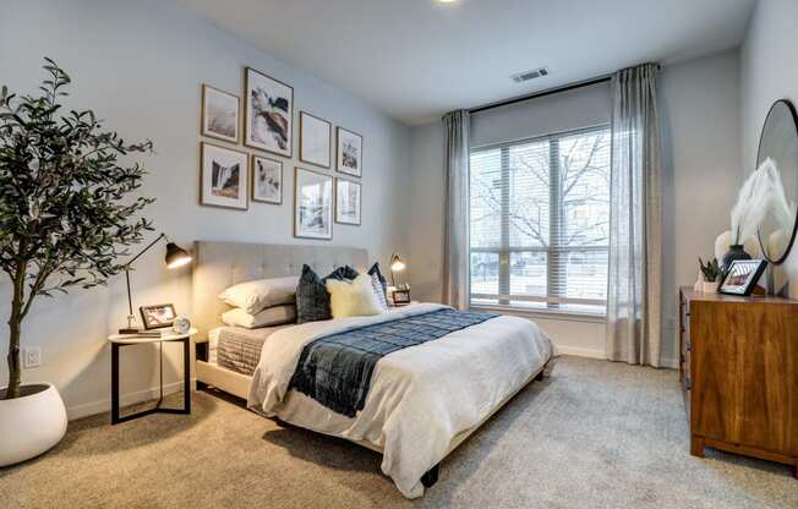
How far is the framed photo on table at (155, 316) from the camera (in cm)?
262.1
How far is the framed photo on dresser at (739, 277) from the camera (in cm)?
222.4
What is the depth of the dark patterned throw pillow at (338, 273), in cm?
314.7
